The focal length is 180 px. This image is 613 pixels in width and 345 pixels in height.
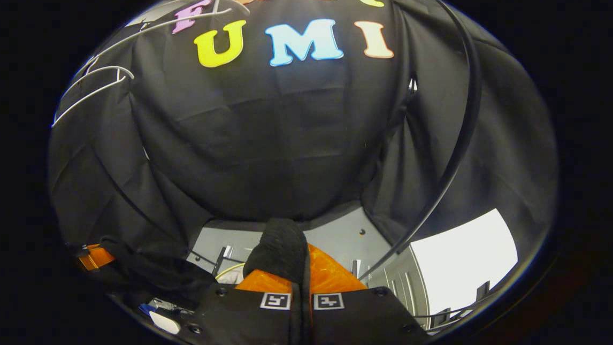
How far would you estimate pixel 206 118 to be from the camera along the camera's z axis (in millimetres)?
731

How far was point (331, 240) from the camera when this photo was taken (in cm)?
95.0

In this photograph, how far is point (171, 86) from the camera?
60.6cm

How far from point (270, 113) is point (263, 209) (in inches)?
25.81

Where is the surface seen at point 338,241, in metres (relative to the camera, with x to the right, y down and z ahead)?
(0.193, 0.469, 0.938)

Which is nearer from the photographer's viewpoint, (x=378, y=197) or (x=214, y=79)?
(x=214, y=79)

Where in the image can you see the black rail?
(470, 121)

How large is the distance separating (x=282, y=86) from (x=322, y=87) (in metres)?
0.18

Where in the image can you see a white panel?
(466, 250)

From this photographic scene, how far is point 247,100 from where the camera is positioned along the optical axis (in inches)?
27.78

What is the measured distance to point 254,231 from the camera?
1.05 meters

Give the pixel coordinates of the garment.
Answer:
(155, 268)

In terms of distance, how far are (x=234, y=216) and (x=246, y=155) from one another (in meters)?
0.52

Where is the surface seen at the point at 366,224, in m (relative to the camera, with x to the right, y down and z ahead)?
(0.391, 0.380, 1.013)

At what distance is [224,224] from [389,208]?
1163mm

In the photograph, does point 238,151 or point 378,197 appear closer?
point 238,151

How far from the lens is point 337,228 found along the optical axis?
1016 millimetres

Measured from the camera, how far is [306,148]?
83.9 cm

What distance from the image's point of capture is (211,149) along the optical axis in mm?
810
